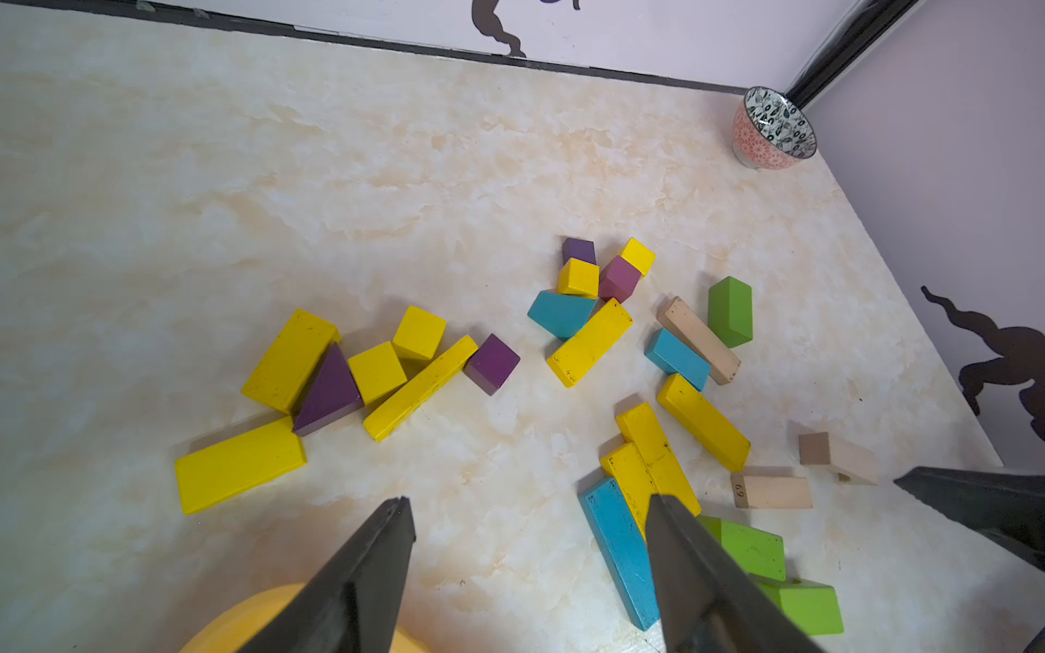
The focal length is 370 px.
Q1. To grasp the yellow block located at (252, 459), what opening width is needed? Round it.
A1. 3 cm.

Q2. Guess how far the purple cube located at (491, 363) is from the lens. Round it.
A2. 27 cm.

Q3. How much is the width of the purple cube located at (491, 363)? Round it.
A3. 3 cm.

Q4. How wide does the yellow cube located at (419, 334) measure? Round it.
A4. 3 cm.

